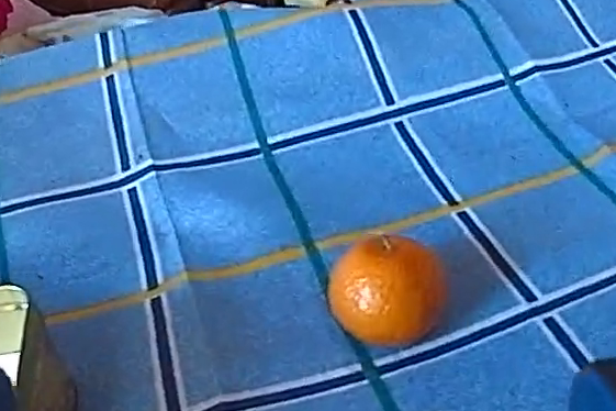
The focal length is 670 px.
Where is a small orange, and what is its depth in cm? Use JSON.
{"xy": [384, 288], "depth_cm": 24.6}
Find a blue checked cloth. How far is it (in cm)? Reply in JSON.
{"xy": [573, 134], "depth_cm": 36.1}
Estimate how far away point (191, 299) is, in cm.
29.4
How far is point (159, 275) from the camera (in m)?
0.312
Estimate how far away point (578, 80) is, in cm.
39.1
